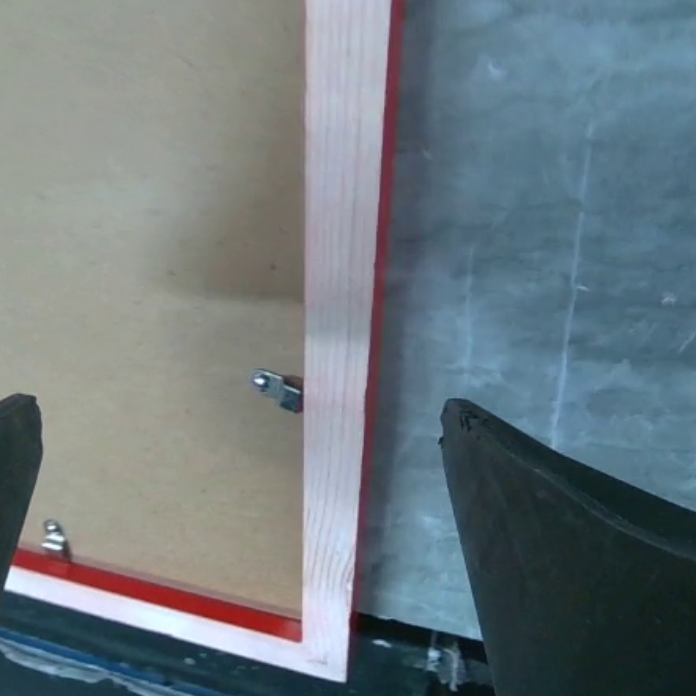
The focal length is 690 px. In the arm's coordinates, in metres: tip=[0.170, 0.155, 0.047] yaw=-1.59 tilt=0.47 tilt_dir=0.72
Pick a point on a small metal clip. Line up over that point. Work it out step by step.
Small metal clip: pixel (54, 545)
Where the gripper would land: (293, 319)
Error right in the picture ≈ -0.084 m
Error up in the picture ≈ -0.103 m
Picture right, in the arm's axes = (cos(yaw), sin(yaw)) = (cos(-1.59), sin(-1.59)) = (-0.019, -1.000)
Picture up, in the arm's axes = (-sin(yaw), cos(yaw)) = (1.000, -0.019)
Move = error right × picture right + error up × picture up = -0.084 × (-0.019, -1.000) + (-0.103) × (1.000, -0.019) = (-0.101, 0.086) m
New position = tip + move = (0.170, 0.155) + (-0.101, 0.086) = (0.069, 0.241) m
Length of the move = √((-0.101)² + 0.086²) = 0.133 m
Lined up to begin with (within 0.02 m)? 0.133 ≥ 0.02, so no
